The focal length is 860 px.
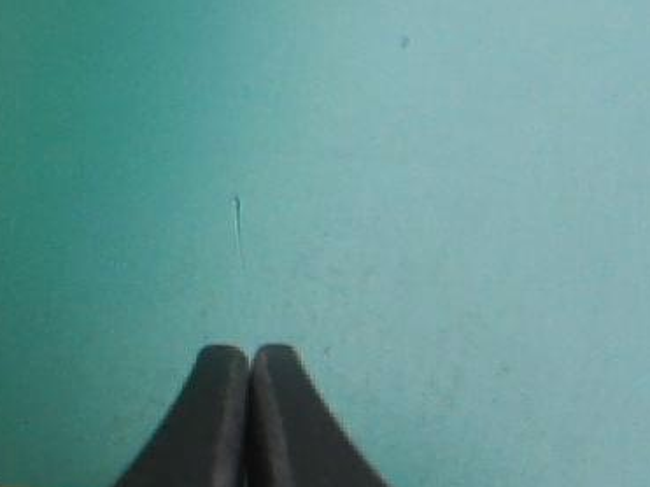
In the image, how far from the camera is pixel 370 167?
31.3 centimetres

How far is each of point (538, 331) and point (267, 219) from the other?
9.8 centimetres

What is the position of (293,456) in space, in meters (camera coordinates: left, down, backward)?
(0.003, 0.022, -0.091)

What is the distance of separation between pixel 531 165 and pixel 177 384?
144 mm

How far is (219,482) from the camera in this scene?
0.279 feet

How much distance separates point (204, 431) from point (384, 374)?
203mm

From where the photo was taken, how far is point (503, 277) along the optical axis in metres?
0.300

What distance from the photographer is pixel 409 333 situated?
0.296 meters

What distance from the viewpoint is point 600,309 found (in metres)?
0.296

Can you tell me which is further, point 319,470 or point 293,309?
point 293,309

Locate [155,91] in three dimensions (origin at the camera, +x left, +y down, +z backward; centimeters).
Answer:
(6.5, -5.8, -32.5)

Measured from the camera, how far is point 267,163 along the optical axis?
0.315 m

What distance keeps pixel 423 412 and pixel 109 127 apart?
0.503 feet

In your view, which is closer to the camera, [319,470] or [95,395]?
[319,470]

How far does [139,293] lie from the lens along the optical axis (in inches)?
11.93

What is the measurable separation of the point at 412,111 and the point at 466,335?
0.272 ft

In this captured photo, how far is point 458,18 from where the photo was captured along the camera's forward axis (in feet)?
1.072

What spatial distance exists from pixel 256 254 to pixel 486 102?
0.099 meters

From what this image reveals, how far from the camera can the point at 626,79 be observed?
0.317 meters

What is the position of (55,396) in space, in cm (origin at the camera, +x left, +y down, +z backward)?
(9.2, 5.3, -29.4)

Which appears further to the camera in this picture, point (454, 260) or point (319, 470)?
point (454, 260)
